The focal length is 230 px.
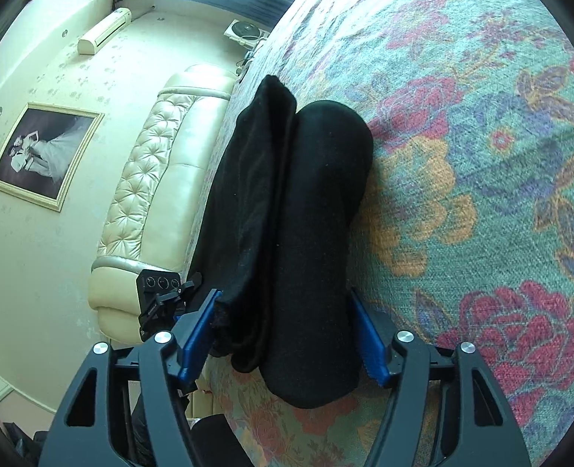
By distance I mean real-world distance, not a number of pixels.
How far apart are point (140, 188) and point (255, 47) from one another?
65.03 inches

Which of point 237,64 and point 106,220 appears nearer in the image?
point 106,220

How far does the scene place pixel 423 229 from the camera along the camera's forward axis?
97 mm

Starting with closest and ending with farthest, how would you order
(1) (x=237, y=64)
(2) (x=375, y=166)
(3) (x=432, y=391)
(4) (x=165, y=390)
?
1. (4) (x=165, y=390)
2. (3) (x=432, y=391)
3. (2) (x=375, y=166)
4. (1) (x=237, y=64)

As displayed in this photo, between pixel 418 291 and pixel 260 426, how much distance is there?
0.201 metres

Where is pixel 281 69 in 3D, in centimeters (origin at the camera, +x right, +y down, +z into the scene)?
(-1.2, -35.9, 40.7)

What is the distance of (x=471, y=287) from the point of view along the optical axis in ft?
0.229

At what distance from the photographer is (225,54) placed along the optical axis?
190.7 centimetres

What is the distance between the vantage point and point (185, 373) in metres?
0.063

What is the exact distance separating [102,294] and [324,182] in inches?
55.06

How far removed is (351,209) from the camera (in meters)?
0.125

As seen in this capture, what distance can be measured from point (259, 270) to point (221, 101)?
1.673 metres

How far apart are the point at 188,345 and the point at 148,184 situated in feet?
4.646

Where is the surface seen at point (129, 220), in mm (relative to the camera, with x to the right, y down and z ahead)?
(-924, -77, 1119)

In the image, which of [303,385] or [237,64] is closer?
[303,385]

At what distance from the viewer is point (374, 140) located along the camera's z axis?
0.444 feet

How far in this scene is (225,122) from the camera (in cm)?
124.5

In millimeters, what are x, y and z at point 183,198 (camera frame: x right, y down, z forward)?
(-586, -201, 1201)

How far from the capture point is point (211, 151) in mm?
1309

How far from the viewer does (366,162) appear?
0.399 feet

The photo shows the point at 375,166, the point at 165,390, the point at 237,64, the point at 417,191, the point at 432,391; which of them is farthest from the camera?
the point at 237,64

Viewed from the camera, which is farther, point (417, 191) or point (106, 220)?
point (106, 220)

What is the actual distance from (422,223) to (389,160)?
1.78 inches
